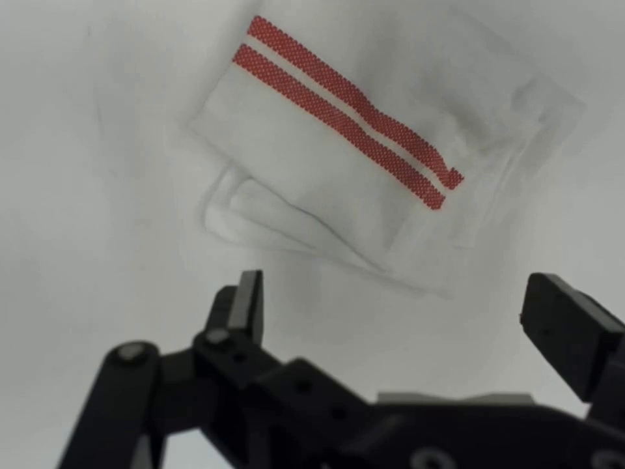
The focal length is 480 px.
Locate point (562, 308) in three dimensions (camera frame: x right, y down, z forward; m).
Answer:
(0.073, 0.022, 0.142)

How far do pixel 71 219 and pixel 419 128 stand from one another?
22.2 centimetres

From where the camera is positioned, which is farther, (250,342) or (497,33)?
(497,33)

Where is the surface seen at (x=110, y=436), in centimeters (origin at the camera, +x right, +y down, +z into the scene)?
(-3.5, 3.5, 8.2)

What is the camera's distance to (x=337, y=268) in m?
0.305

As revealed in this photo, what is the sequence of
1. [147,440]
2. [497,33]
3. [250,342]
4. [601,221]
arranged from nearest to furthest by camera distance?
[147,440]
[250,342]
[497,33]
[601,221]

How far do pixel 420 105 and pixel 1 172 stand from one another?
0.838ft

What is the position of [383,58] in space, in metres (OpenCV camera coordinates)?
(0.035, -0.088, 0.241)

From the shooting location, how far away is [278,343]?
330 millimetres

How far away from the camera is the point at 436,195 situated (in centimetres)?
26.6

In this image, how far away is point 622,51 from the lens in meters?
0.246

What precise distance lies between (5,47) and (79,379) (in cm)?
23.1

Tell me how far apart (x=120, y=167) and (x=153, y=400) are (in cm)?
22.5

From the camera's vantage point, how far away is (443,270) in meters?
0.291

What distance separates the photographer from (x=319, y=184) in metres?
0.266

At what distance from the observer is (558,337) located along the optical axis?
0.467 ft

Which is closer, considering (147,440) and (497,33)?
(147,440)

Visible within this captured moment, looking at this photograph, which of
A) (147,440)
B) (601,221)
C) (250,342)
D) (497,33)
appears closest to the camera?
(147,440)

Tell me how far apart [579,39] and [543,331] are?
0.172 meters

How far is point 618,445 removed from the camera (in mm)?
76

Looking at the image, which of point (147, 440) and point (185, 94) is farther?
point (185, 94)

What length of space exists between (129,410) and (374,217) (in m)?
0.203

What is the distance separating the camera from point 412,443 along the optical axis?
75mm
